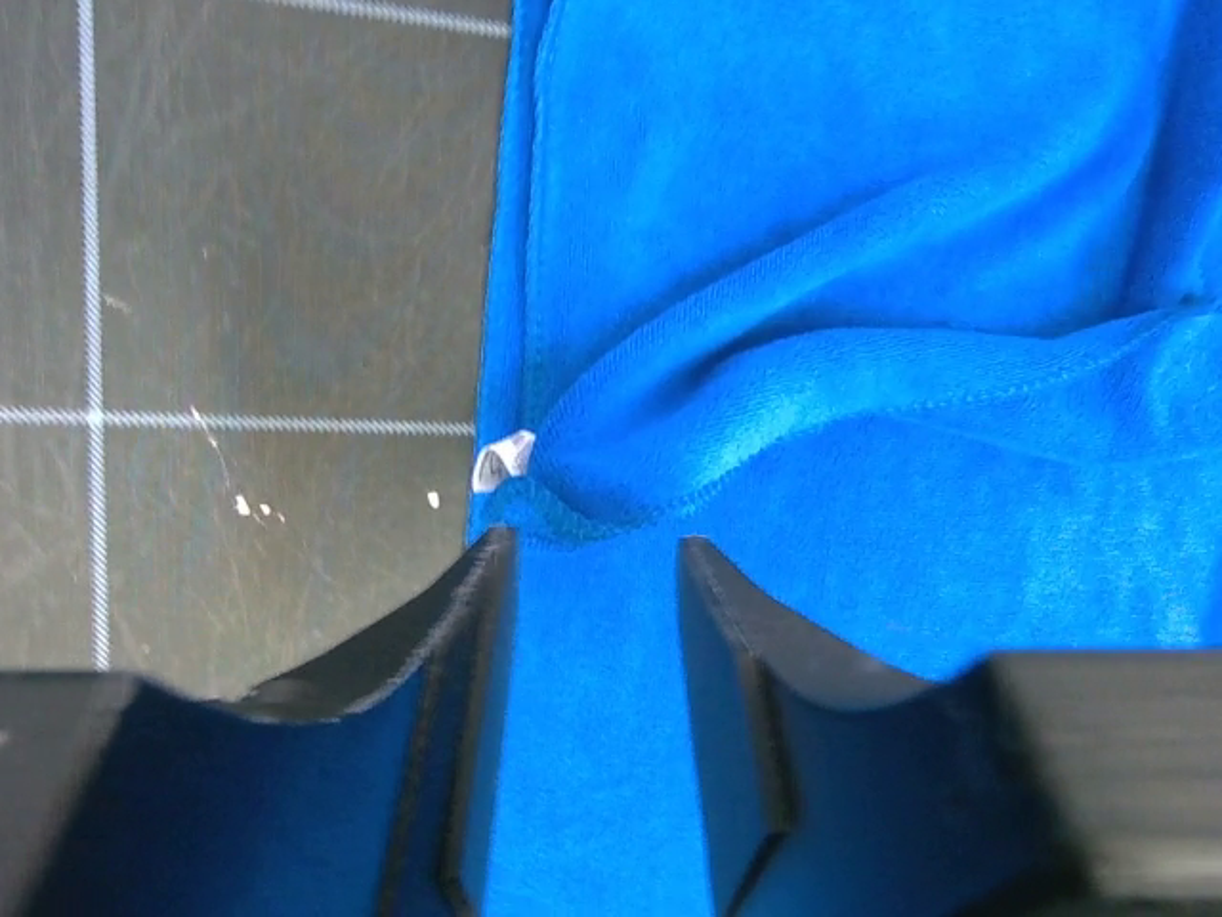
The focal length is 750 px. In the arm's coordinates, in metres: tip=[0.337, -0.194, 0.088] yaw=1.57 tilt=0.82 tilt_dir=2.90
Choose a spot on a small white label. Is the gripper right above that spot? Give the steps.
Small white label: at (503, 459)
Where the gripper would land: (581, 542)
Offset right in the image: about -0.014 m
Offset up in the image: about 0.017 m
Image right, in the arm's axes = (cos(yaw), sin(yaw)) = (cos(1.57), sin(1.57)) = (0.001, 1.000)
Image up, in the arm's axes = (-sin(yaw), cos(yaw)) = (-1.000, 0.001)
Move = offset right * image right + offset up * image up = -0.014 * (0.001, 1.000) + 0.017 * (-1.000, 0.001) = (-0.017, -0.014) m
Target = tip + move = (0.337, -0.194) + (-0.017, -0.014) = (0.320, -0.208) m
Length of the move = sqrt((-0.017)^2 + (-0.014)^2) = 0.022 m
Lined up (within 0.02 m)? 0.022 >= 0.02, so no
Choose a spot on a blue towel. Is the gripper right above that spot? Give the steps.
Blue towel: at (854, 287)
Where the gripper would land: (581, 542)
Offset right in the image: about 0.094 m
Offset up in the image: about 0.065 m
Image right, in the arm's axes = (cos(yaw), sin(yaw)) = (cos(1.57), sin(1.57)) = (0.001, 1.000)
Image up, in the arm's axes = (-sin(yaw), cos(yaw)) = (-1.000, 0.001)
Move = offset right * image right + offset up * image up = 0.094 * (0.001, 1.000) + 0.065 * (-1.000, 0.001) = (-0.065, 0.094) m
Target = tip + move = (0.337, -0.194) + (-0.065, 0.094) = (0.272, -0.100) m
Length of the move = sqrt((-0.065)^2 + 0.094^2) = 0.114 m
Lined up (within 0.02 m)? 0.114 >= 0.02, so no
